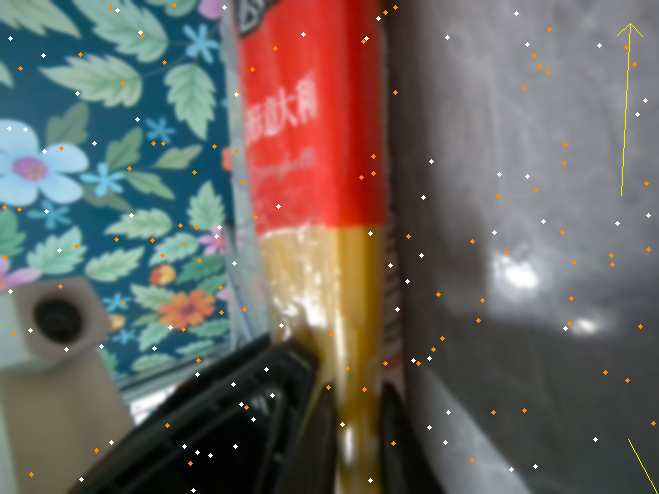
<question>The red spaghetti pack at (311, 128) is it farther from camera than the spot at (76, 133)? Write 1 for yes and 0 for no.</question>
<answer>0</answer>
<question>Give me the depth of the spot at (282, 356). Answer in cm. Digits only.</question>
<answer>9.7</answer>
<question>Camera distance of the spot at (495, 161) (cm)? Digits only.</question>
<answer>6.6</answer>
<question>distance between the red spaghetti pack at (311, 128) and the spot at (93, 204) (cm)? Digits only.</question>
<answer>39.1</answer>
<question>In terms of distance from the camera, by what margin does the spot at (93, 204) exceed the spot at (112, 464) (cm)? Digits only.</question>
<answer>27.2</answer>
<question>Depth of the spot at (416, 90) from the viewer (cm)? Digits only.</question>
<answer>8.2</answer>
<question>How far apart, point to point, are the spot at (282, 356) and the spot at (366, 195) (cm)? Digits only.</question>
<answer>5.8</answer>
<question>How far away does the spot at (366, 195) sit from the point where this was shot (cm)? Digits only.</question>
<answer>7.9</answer>
